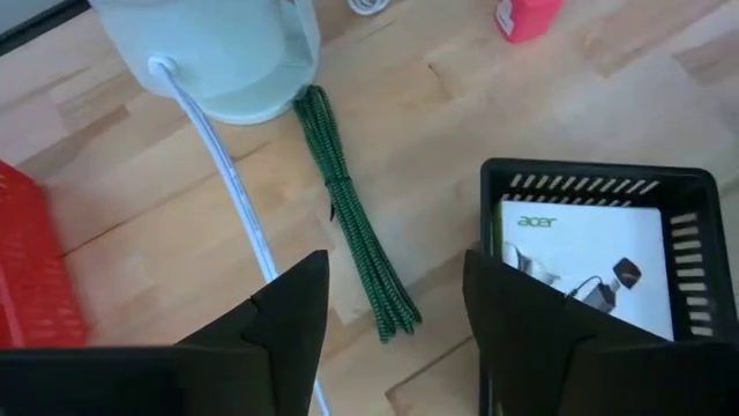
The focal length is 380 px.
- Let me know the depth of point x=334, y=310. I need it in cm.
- 23.1 cm
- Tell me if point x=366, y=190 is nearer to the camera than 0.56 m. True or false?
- true
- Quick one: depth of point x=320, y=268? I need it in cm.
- 9.2 cm
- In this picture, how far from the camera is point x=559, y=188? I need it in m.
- 0.199 m
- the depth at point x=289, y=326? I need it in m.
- 0.067 m
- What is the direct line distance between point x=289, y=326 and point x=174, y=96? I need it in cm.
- 14.9 cm
